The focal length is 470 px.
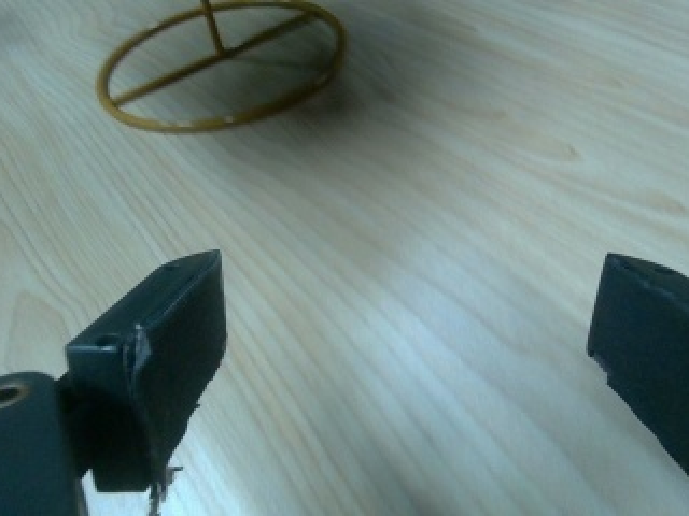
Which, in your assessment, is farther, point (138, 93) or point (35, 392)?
point (138, 93)

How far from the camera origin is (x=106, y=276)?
19.5cm

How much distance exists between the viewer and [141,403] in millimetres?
66

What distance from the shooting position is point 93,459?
0.068 m

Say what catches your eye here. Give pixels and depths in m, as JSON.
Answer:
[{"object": "stand", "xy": [220, 65], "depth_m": 0.299}]

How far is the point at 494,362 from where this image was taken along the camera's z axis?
0.499ft

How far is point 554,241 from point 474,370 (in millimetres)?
66

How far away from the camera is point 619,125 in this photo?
22.1cm

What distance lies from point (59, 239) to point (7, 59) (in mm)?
218

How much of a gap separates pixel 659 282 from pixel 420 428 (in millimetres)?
85

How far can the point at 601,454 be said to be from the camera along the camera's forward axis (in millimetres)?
130

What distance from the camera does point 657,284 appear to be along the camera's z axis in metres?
0.077

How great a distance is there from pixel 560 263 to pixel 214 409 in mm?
134

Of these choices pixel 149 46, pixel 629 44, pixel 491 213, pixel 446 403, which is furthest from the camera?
pixel 149 46

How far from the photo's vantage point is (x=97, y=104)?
0.940 feet

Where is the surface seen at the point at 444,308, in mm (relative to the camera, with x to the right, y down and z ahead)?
(36, 18, 167)

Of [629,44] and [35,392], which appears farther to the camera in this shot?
[629,44]

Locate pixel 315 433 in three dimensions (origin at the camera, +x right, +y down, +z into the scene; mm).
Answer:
(-9, 54, 144)
